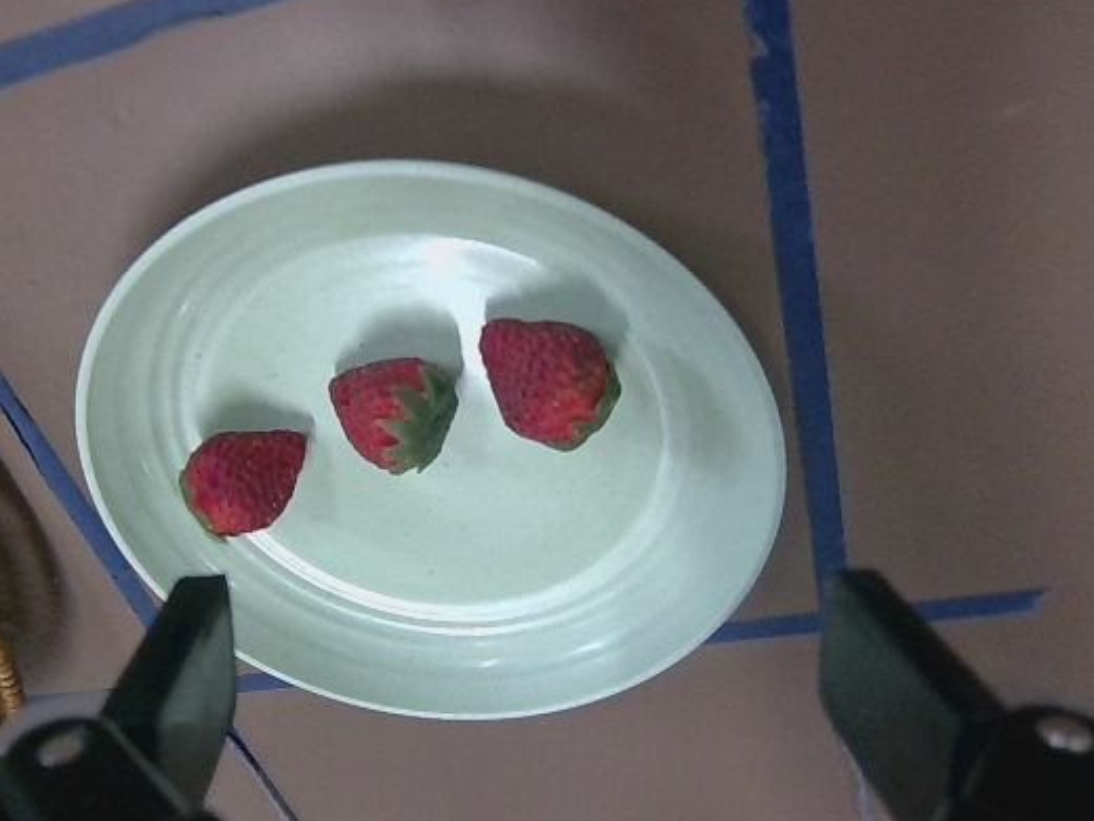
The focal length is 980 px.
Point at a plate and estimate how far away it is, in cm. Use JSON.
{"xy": [518, 577], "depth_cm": 31.4}
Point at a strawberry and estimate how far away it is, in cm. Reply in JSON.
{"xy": [552, 375], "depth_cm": 24.4}
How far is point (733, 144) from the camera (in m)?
0.23
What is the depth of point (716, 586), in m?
0.29
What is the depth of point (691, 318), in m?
0.24
